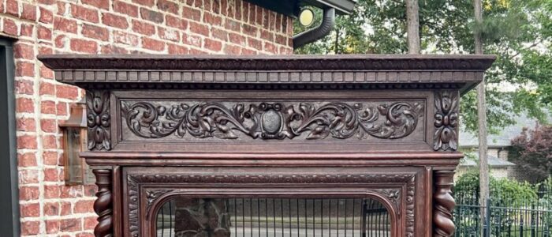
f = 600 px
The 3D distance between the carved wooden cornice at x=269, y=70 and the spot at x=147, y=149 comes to 0.47 meters.
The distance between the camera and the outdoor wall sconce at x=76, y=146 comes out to 2.73 meters.
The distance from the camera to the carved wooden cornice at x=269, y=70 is 1.83 meters.
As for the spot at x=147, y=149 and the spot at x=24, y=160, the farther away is the spot at x=24, y=160.
